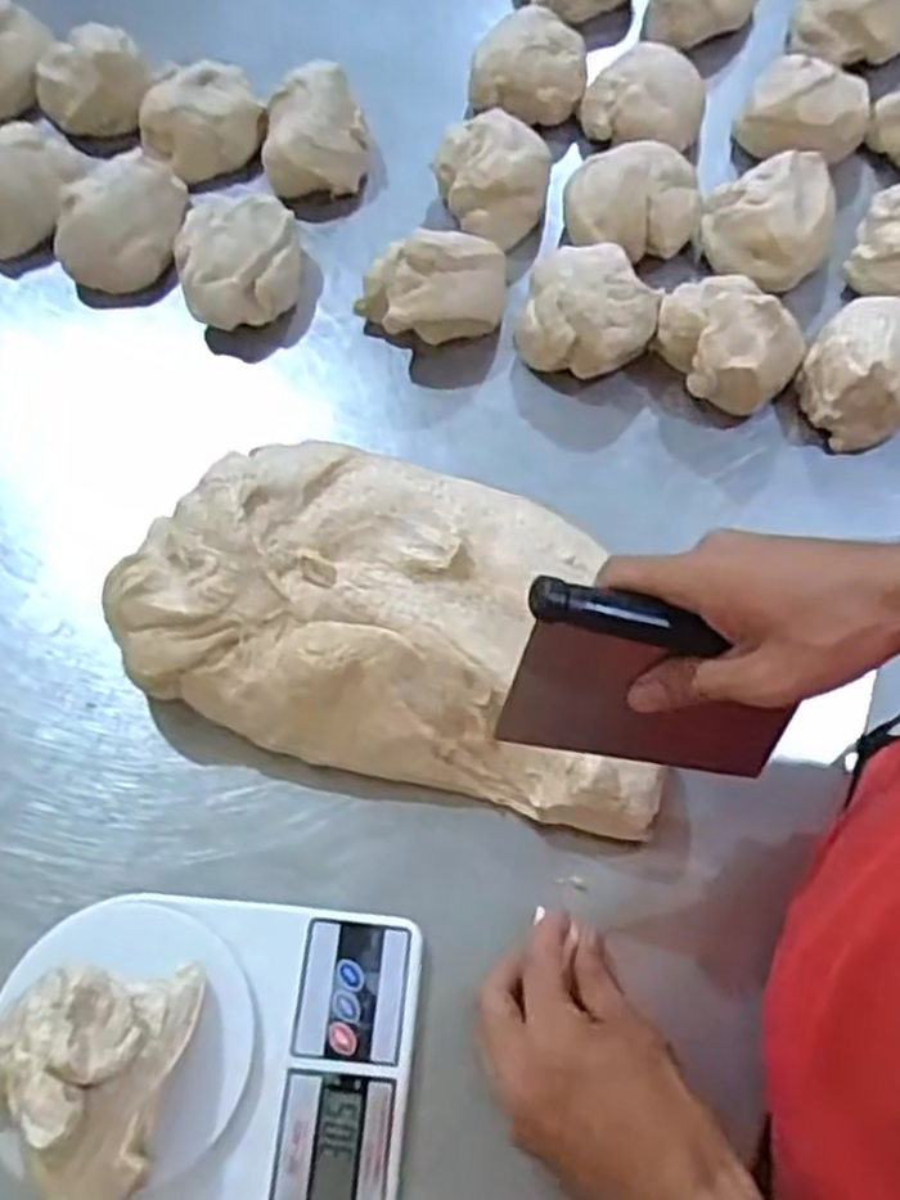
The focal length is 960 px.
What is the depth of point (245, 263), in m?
0.692
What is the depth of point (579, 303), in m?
0.659
